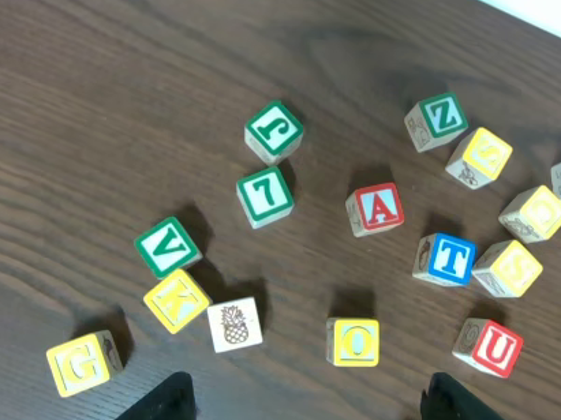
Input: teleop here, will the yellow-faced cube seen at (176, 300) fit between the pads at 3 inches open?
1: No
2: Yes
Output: 2
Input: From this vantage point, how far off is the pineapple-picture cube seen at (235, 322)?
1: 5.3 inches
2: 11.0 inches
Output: 2
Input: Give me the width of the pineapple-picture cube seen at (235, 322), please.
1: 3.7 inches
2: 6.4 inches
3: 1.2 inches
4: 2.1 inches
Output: 3
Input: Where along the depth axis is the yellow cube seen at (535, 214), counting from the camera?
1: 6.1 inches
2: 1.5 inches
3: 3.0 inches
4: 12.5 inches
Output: 4
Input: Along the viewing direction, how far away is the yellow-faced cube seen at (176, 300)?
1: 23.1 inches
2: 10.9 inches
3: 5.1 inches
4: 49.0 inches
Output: 2
